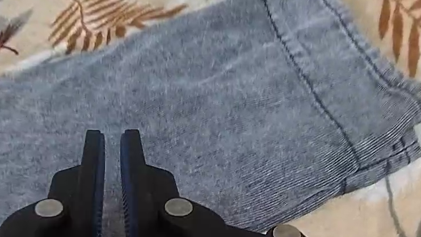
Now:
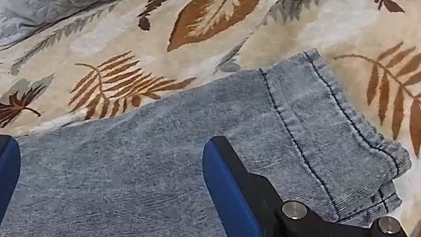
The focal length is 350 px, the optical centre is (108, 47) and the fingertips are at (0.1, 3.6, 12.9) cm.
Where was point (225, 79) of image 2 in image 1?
[220, 4]
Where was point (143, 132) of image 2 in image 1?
[129, 65]
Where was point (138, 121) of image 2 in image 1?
[122, 53]
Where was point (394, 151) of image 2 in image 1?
[418, 92]
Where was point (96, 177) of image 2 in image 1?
[77, 118]
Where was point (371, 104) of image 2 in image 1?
[384, 38]
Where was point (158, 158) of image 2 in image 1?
[146, 95]
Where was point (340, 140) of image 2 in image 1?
[354, 76]
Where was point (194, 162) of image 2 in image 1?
[188, 99]
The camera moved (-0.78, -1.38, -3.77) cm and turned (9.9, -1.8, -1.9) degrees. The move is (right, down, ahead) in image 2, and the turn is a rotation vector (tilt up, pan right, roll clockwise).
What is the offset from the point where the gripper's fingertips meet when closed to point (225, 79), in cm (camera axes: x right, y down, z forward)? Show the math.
Same point in image 1: (220, 4)
Lens distortion: too large to triangulate
Estimated depth: about 30.1 cm
Right of the camera: about 10.5 cm
Down from the camera: about 2.9 cm
Offset = (right, down, depth) - fingertips = (10.5, 2.9, 30.1) - (0.1, 3.6, 12.9) = (10.4, -0.7, 17.2) cm
If I closed now, would that point be between the fingertips? no
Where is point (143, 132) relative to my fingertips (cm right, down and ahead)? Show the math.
Same point in image 1: (129, 65)
Lens distortion: small
Without the rotation = (129, 65) rotated by (-9.9, 1.8, 1.9) degrees = (139, 128)
Disparity in x = 139 - 143 = -4 px, too small to triangulate
Estimated depth: about 30.1 cm
Right of the camera: about 3.1 cm
Down from the camera: about 7.5 cm
Offset = (right, down, depth) - fingertips = (3.1, 7.5, 30.1) - (0.1, 3.6, 12.9) = (3.0, 3.9, 17.2) cm
If I closed now, would that point be between the fingertips? no
